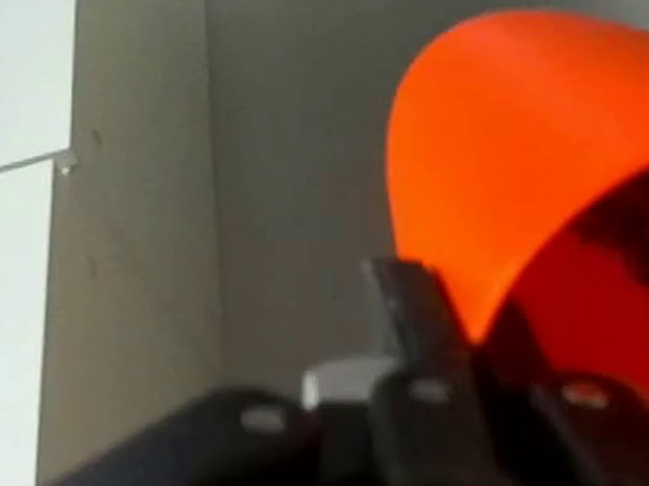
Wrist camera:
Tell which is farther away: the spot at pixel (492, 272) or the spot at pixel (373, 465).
The spot at pixel (492, 272).
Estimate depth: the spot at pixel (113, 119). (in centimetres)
92.2 centimeters.
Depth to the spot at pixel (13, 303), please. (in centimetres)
70.2 centimeters.
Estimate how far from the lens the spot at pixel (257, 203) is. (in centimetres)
116.1 centimeters.
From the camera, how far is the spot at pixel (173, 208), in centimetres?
103.3 centimeters.
